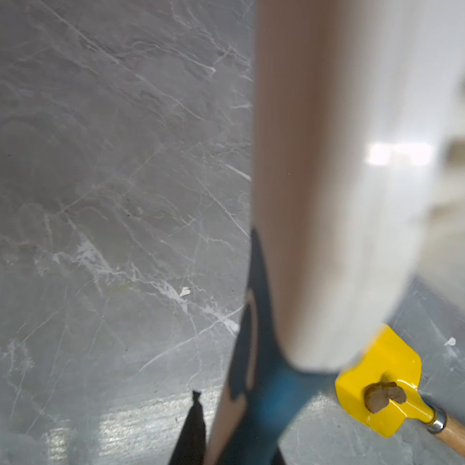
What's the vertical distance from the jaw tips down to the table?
14.0 centimeters
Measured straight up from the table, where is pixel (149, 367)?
0.0 centimeters
